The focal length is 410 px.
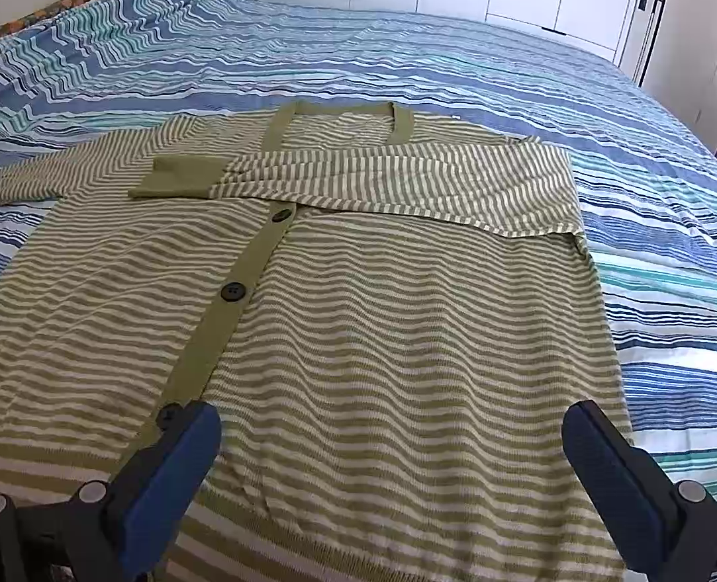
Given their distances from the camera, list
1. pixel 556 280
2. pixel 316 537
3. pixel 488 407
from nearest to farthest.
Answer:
1. pixel 316 537
2. pixel 488 407
3. pixel 556 280

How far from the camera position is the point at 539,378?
0.653 feet

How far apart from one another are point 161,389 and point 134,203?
198 mm

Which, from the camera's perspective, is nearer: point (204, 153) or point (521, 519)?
point (521, 519)

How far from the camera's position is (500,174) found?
368 millimetres

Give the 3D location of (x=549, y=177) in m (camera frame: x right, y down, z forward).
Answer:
(0.189, -0.114, 0.365)

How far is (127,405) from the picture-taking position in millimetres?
175

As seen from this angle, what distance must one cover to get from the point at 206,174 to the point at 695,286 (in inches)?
17.77

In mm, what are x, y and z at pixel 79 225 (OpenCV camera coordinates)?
(-233, -52, 278)

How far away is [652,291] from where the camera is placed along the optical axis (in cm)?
26.7

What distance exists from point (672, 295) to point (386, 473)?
10.91 inches

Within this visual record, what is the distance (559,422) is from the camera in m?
0.17

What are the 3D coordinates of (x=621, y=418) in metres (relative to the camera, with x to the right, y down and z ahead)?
(0.134, 0.068, 0.173)

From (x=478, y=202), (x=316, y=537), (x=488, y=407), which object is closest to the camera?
(x=316, y=537)

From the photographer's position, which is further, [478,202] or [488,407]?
[478,202]

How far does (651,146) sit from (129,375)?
0.75 metres

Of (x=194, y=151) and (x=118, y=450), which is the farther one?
(x=194, y=151)

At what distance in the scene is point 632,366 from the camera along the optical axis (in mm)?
207

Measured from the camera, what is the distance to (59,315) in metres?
0.21

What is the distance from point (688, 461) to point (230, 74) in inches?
29.61

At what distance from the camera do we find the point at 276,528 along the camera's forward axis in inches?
5.48

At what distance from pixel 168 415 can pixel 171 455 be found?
107mm

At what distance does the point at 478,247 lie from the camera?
28.5 cm
